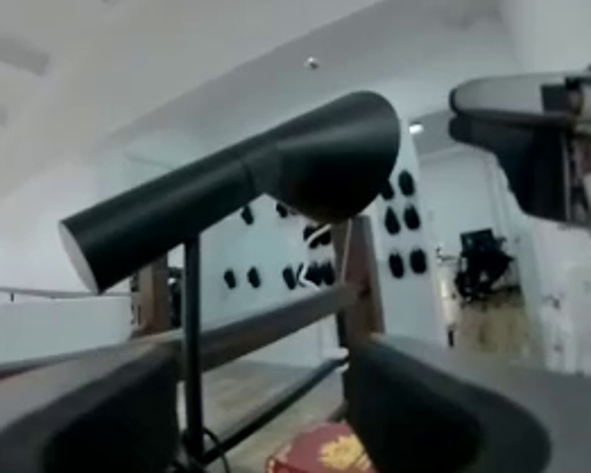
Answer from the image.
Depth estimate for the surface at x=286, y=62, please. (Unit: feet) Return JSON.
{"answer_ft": 5.7}
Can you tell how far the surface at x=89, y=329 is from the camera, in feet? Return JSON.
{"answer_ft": 6.0}
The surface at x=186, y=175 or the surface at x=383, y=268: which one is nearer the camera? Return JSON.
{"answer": "surface at x=186, y=175"}
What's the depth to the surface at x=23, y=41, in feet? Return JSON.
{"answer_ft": 8.8}
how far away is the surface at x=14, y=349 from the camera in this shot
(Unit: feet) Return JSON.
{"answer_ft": 4.7}
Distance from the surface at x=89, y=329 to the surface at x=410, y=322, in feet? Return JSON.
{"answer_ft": 9.0}
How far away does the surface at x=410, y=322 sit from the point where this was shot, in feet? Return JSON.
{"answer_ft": 10.8}
